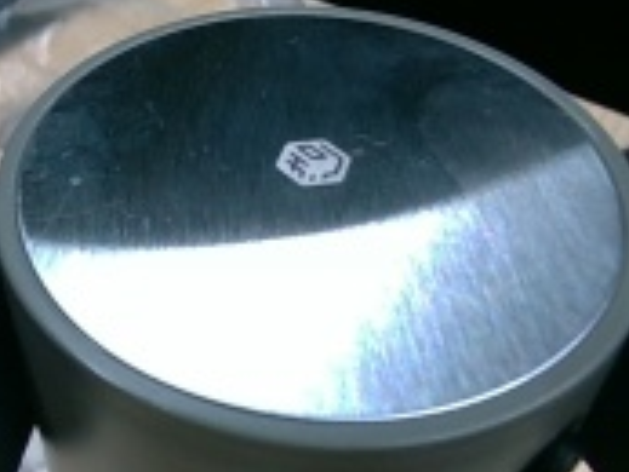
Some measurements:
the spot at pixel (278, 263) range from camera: 7.4 centimetres
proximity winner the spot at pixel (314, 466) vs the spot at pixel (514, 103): the spot at pixel (314, 466)
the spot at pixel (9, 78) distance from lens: 45.3 centimetres
